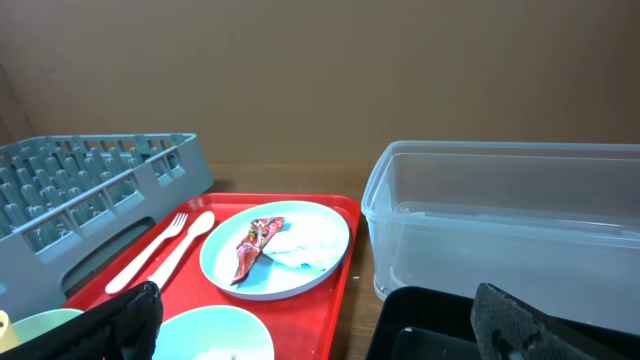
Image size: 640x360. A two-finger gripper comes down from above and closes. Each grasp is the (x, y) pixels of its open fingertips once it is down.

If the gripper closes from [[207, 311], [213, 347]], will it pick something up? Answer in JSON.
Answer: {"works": false, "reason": "misses"}

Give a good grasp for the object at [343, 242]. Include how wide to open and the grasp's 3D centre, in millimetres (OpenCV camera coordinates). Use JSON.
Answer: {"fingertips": [[307, 272], [323, 301]], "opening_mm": 45, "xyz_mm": [-2, 112, 339]}

